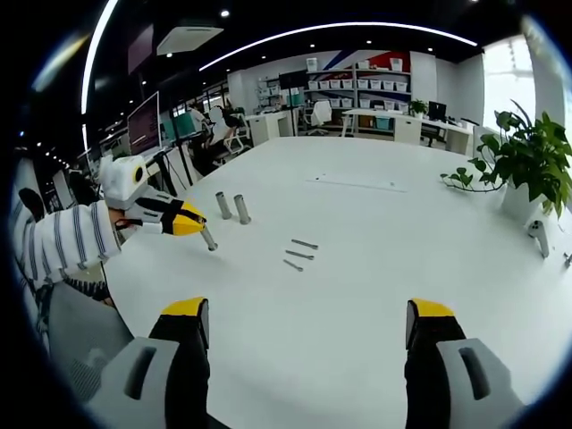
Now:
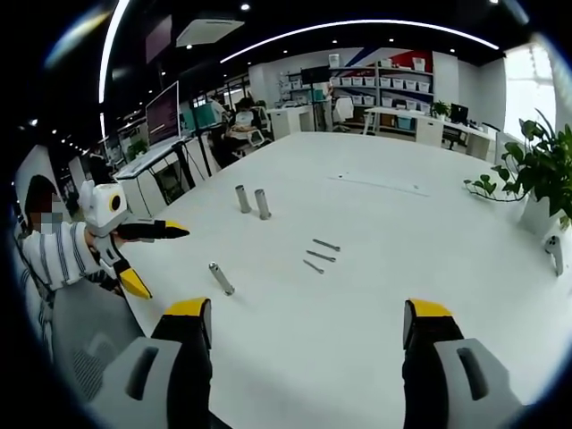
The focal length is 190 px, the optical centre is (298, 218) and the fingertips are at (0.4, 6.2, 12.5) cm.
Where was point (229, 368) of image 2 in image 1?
[224, 371]
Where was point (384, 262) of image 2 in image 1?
[362, 258]
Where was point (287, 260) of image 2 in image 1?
[267, 262]
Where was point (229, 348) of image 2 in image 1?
[223, 350]
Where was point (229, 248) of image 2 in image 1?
[211, 254]
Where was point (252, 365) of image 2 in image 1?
[245, 365]
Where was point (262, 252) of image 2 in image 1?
[243, 255]
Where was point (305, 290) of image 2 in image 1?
[285, 288]
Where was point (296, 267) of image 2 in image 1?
[277, 268]
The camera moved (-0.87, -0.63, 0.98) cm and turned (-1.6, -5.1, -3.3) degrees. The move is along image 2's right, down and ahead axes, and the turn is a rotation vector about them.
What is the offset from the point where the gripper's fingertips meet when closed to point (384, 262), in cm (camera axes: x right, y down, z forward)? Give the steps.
In image 1: (362, 258)
Lens distortion: small
Corrected for the turn = (362, 258) rotated by (1.6, 5.1, 3.3) degrees = (379, 258)
Shift in x = 379 - 384 = -5 px, too small to triangulate
Depth by eye ≈ 27.3 cm
Right of the camera ≈ 13.7 cm
Down from the camera ≈ 6.9 cm
From the fingertips = (right, down, depth) - fingertips = (13.7, 6.9, 27.3) - (0.4, 6.2, 12.5) = (13.3, 0.7, 14.8) cm
Between the fingers? no
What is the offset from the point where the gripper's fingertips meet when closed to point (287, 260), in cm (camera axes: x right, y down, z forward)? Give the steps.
In image 1: (267, 262)
Lens distortion: small
Corrected for the turn = (267, 262) rotated by (1.6, 5.1, 3.3) degrees = (282, 255)
Shift in x = 282 - 287 = -5 px, too small to triangulate
Depth by eye ≈ 30.4 cm
Right of the camera = (x - centre x) * depth / focal length = (287 - 298) * 30.4 / 190 = -1.8 cm
Down from the camera = (y - centre y) * depth / focal length = (260 - 218) * 30.4 / 190 = 6.7 cm
From the fingertips = (right, down, depth) - fingertips = (-1.8, 6.7, 30.4) - (0.4, 6.2, 12.5) = (-2.2, 0.5, 17.9) cm
Between the fingers? no
